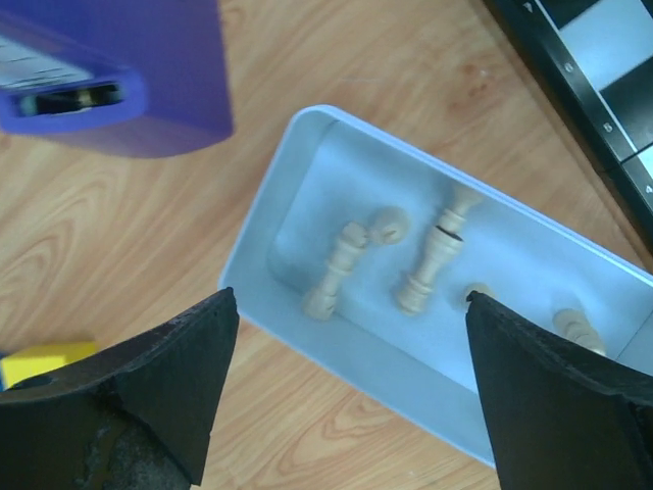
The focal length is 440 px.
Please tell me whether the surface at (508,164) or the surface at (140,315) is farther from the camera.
surface at (140,315)
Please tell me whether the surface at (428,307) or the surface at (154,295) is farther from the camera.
surface at (154,295)
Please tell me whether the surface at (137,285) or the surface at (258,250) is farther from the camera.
surface at (137,285)
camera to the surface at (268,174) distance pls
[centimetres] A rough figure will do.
18
